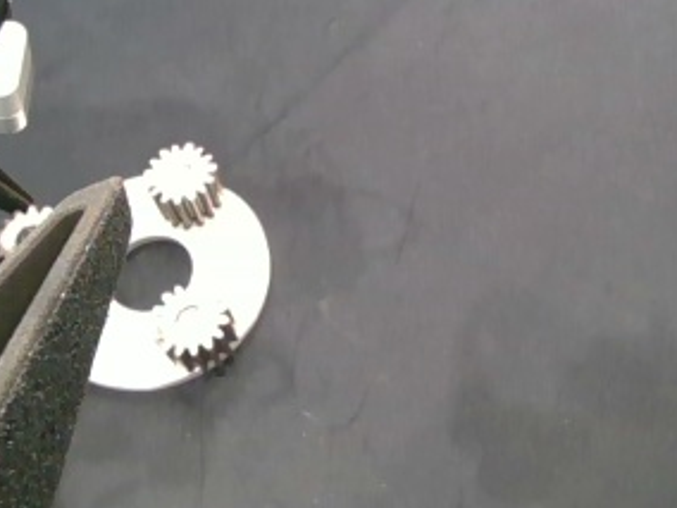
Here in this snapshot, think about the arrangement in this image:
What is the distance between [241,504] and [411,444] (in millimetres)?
91

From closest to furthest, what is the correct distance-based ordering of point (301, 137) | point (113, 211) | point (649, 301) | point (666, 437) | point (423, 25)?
point (113, 211) < point (666, 437) < point (649, 301) < point (301, 137) < point (423, 25)

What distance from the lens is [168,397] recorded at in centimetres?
42.4

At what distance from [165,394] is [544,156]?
0.267 meters

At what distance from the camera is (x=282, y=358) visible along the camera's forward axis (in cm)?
42.9

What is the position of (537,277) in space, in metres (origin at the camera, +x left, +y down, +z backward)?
(-0.114, 0.013, -0.440)

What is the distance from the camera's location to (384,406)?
1.351ft

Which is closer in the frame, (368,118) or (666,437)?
(666,437)

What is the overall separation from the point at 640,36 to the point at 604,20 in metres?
0.027

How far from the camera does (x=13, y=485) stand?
0.272 feet

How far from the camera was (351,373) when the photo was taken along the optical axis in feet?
1.386

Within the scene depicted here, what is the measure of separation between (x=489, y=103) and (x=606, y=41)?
9.7 cm

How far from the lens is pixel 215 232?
0.453 meters

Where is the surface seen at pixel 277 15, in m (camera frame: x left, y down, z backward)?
(0.043, -0.171, -0.551)

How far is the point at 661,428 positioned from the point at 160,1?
439 mm

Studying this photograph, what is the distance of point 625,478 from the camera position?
1.266ft

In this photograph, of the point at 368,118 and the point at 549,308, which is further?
the point at 368,118

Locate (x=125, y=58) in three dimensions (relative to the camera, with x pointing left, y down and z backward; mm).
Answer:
(149, -137, -542)

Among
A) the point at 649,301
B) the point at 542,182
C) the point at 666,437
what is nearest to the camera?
the point at 666,437

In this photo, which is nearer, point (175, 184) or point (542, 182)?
point (175, 184)

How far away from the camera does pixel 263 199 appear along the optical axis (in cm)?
47.9

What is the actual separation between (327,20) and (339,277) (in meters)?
0.204

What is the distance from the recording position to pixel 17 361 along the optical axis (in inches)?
3.40
